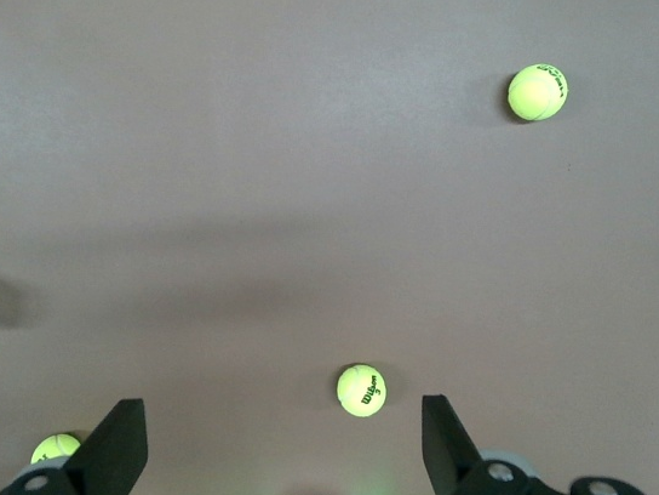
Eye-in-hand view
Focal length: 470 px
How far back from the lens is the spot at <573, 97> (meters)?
0.616 m
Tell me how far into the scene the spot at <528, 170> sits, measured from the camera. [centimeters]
63.6 cm
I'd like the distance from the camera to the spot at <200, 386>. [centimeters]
70.0 cm
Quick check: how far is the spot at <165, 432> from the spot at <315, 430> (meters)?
0.230 m
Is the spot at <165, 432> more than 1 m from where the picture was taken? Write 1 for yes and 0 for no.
0
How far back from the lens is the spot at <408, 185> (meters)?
0.639 m
